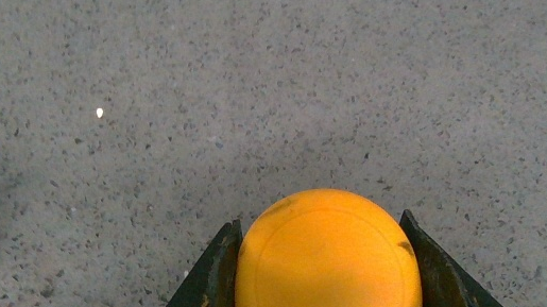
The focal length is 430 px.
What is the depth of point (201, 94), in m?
0.210
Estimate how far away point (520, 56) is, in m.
0.243
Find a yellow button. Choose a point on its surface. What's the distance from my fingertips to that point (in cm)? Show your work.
Where the fingertips would meet: at (310, 231), depth: about 10.2 cm
Yellow button: at (329, 297), depth: about 7.8 cm
Ahead = object depth - fingertip depth = 7.8 - 10.2 = -2.4 cm
Right of the fingertips: about 0.1 cm
Down from the fingertips: about 0.7 cm
Distance = sqrt(ahead^2 + right^2 + down^2) = sqrt((-2.4)^2 + 0.1^2 + 0.7^2) = 2.5 cm
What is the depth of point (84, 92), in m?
0.203
